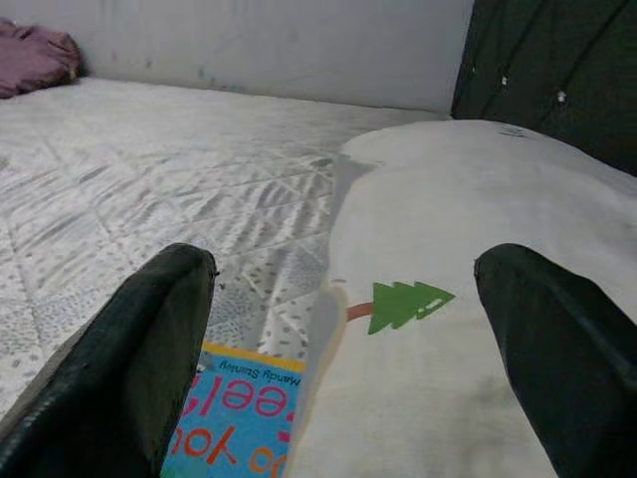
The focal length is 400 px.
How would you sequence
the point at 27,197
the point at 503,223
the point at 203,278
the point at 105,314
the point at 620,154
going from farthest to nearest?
the point at 27,197
the point at 620,154
the point at 503,223
the point at 203,278
the point at 105,314

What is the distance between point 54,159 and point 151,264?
78.5cm

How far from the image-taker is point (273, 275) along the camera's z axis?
466 millimetres

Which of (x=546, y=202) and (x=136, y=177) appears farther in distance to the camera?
(x=136, y=177)

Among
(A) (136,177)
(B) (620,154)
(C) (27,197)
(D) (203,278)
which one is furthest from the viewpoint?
(A) (136,177)

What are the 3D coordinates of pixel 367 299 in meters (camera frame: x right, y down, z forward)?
(0.029, 0.038, 0.240)

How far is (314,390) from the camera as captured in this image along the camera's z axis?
0.685ft

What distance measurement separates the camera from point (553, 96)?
63.7 centimetres

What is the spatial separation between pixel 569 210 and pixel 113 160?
0.726 meters

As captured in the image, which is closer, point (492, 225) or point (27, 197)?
point (492, 225)

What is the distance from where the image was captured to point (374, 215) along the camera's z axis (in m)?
0.317

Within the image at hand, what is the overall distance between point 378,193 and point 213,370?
0.203 m

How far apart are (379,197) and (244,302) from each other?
18.3 centimetres

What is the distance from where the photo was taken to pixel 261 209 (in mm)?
613

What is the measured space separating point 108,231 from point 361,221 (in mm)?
361

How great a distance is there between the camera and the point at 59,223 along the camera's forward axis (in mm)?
527

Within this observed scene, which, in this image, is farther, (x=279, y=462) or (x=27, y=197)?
(x=27, y=197)

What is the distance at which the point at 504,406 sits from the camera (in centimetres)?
16.1

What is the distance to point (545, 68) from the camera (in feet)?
2.211

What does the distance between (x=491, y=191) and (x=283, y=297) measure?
0.239 meters

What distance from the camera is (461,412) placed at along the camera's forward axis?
0.538ft

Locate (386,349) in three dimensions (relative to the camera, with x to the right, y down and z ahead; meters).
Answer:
(0.034, 0.057, 0.202)

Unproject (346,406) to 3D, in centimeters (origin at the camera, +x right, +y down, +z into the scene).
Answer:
(1.3, 7.9, 18.7)
